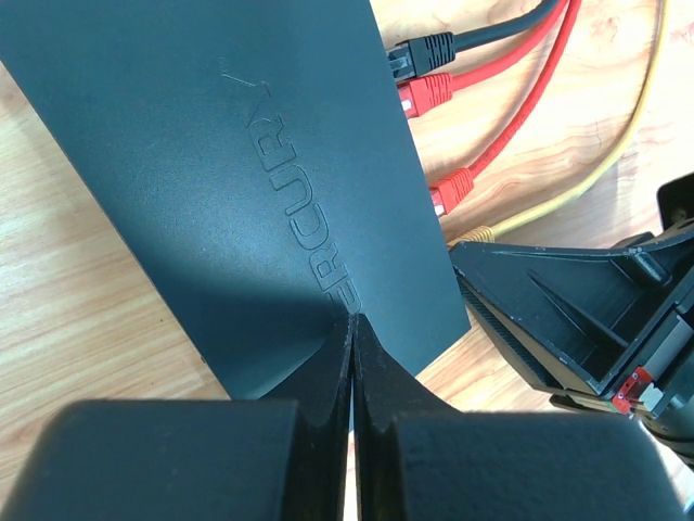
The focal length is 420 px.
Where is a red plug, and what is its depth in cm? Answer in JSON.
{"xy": [425, 92], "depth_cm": 16.3}
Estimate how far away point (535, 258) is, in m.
0.186
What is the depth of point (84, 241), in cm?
12.6
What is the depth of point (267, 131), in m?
0.121
